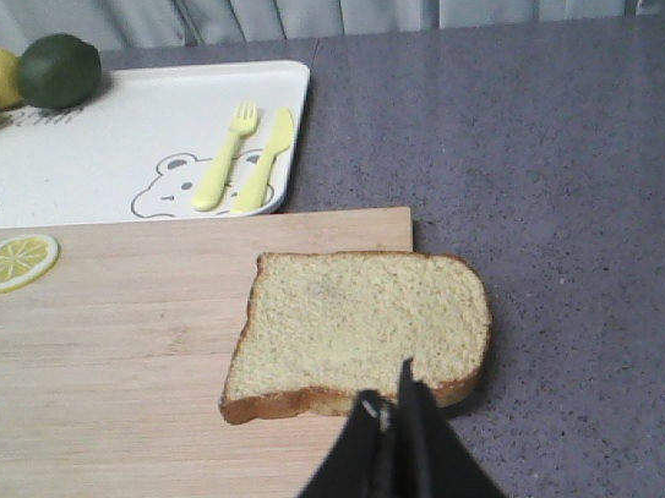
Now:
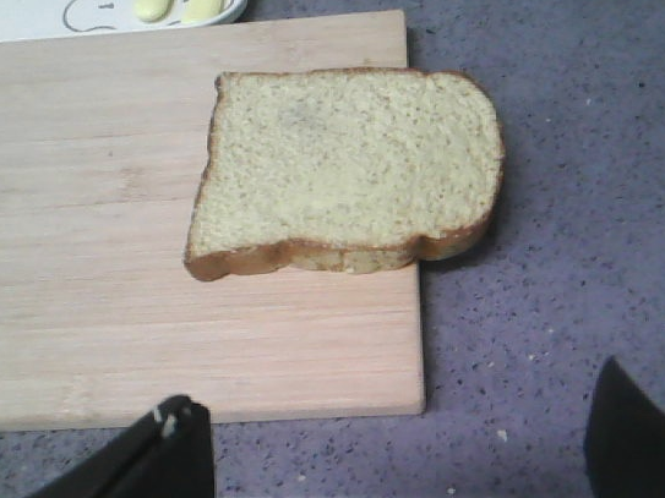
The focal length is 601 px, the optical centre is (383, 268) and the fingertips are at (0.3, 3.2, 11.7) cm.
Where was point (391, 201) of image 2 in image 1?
[397, 356]
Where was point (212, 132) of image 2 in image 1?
[251, 299]
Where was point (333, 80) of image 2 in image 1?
[352, 259]
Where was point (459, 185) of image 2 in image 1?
[453, 345]
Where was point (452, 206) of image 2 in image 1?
[448, 362]
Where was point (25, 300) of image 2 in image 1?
[75, 438]
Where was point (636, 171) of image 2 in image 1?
[604, 339]
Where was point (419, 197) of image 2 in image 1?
[420, 354]
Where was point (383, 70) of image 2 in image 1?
[393, 253]
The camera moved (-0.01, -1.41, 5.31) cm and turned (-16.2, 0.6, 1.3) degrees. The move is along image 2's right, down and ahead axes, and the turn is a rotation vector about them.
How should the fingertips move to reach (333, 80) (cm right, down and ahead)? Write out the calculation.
Same point in image 1: (352, 259)
Lens distortion: small
Corrected for the turn = (352, 259) rotated by (16.2, -0.6, -1.3) degrees = (342, 84)
Parallax in x = 342 − 333 = 9 px, too small to triangulate
Estimated depth ≈ 30.8 cm
Right of the camera = (x − centre x) × depth ÷ focal length = (333 − 383) × 30.8 ÷ 601 = -2.6 cm
Down from the camera = (y − centre y) × depth ÷ focal length = (80 − 268) × 30.8 ÷ 601 = -9.6 cm
From the fingertips = (right, down, depth) − fingertips = (-2.6, -9.6, 30.8) − (0.3, 3.2, 11.7) = (-2.9, -12.8, 19.1) cm
Is that point where the fingertips would close? no
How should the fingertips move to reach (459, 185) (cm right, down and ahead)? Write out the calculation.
Same point in image 1: (453, 345)
Lens distortion: small
Corrected for the turn = (453, 345) rotated by (16.2, -0.6, -1.3) degrees = (447, 172)
Parallax in y = 172 − 185 = -13 px
Pixels from centre = 172 − 268 = -96 px
Depth = (focal length × move down − pixels from centre × move ahead) ÷ parallax = (601 × (-1.41) − (-96) × 5.31) ÷ (-13) = (-847.41 − (-509.76)) ÷ (-13) = -337.65 ÷ (-13) = 26.0 cm
Right of the camera = (x − centre x) × depth ÷ focal length = (459 − 383) × 26.0 ÷ 601 = 3.3 cm
Down from the camera = (y − centre y) × depth ÷ focal length = (185 − 268) × 26.0 ÷ 601 = -3.6 cm
From the fingertips = (right, down, depth) − fingertips = (3.3, -3.6, 26.0) − (0.3, 3.2, 11.7) = (3.0, -6.8, 14.3) cm
Is that point where the fingertips would close? no
